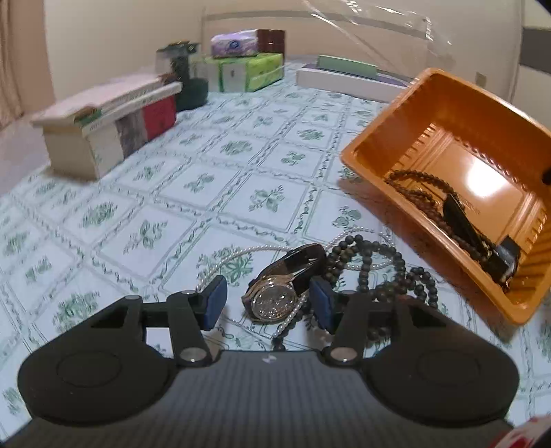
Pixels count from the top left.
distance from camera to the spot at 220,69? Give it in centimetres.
It's roughly 58.3 centimetres from the lens.

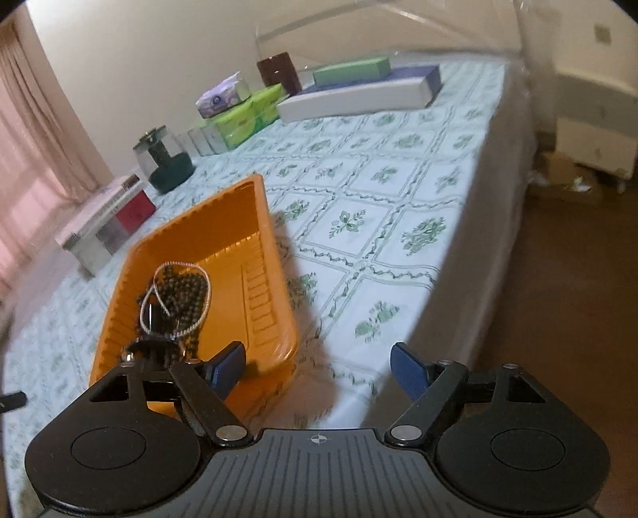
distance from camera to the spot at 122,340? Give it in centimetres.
It's roughly 25.2 centimetres from the lens.

